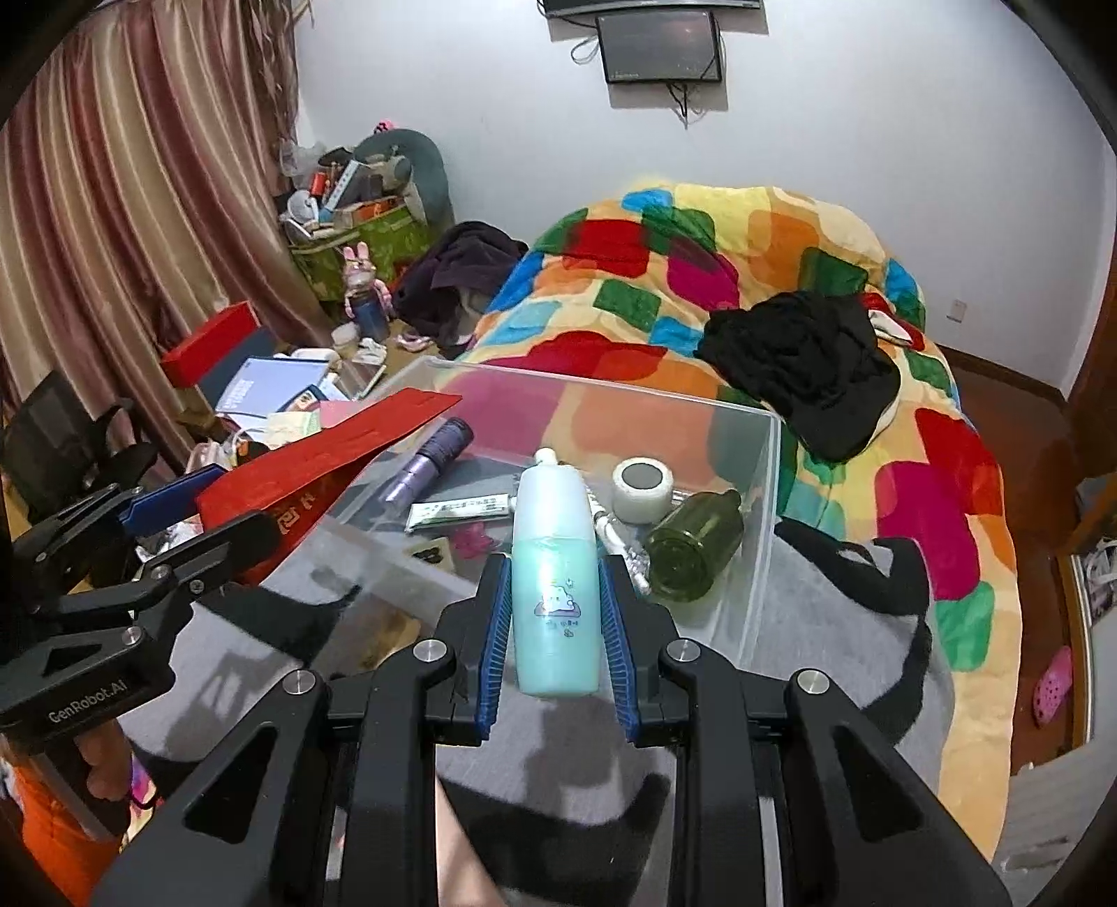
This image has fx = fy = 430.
<question>To slide the dark green bottle at pixel column 695, row 541 away from the purple tube, which way should I push it, right or left, from the camera's view? Answer in JSON.</question>
<answer>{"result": "right"}</answer>
<question>If I tell someone standing where the camera is to look left of the purple tube to find the white tape roll, is that correct advice? Answer in JSON.</question>
<answer>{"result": "no"}</answer>
<question>A laser rangefinder at the camera fires one pulse that strikes both the purple tube and the dark green bottle at pixel column 695, row 541. Does the reflection off the purple tube come back later? Answer in JSON.</question>
<answer>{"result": "yes"}</answer>
<question>Horizontally speaking, is the white tape roll between the flat green-white packet at pixel column 458, row 513 and the right edge of the image? Answer in JSON.</question>
<answer>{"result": "yes"}</answer>
